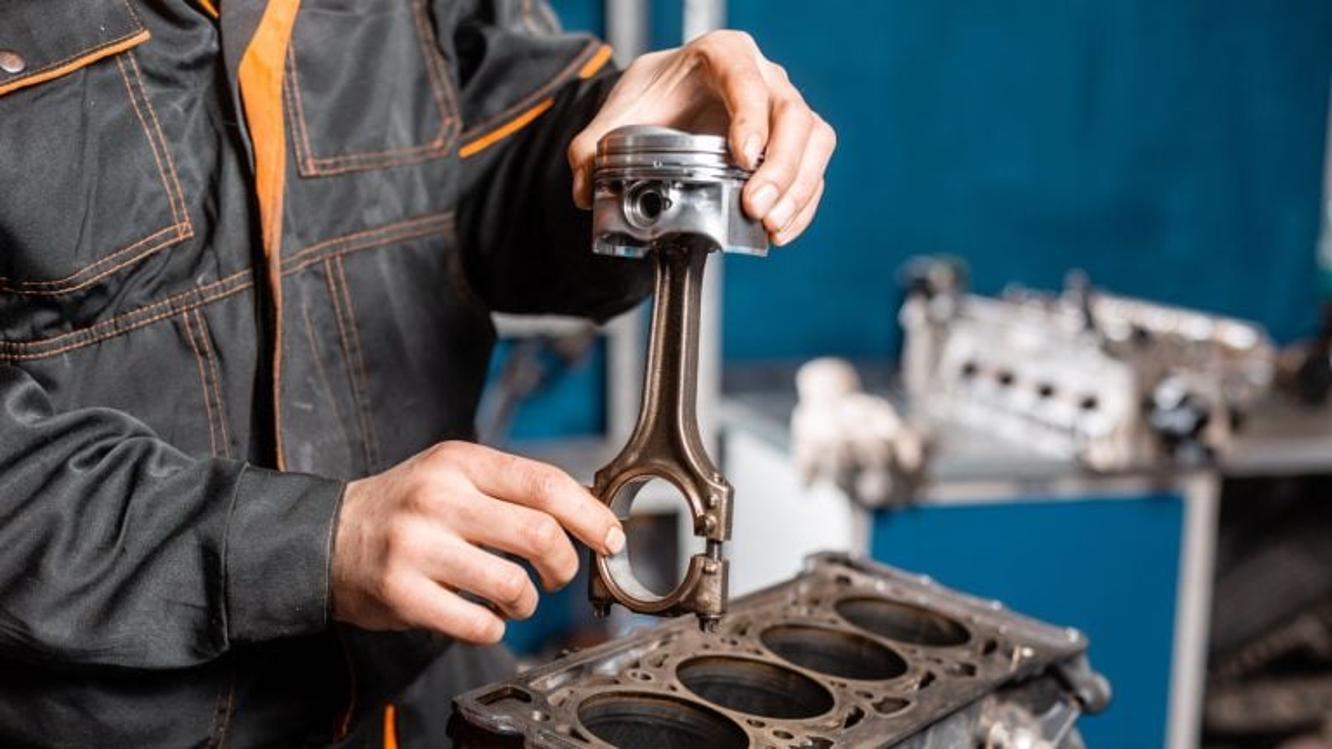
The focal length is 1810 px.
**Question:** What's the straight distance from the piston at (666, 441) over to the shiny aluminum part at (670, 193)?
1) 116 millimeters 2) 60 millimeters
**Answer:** 1)

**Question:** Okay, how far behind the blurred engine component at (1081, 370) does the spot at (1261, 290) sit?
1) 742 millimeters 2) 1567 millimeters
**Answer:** 1)

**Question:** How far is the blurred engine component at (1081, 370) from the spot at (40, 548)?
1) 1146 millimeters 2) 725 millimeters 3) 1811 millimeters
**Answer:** 1)

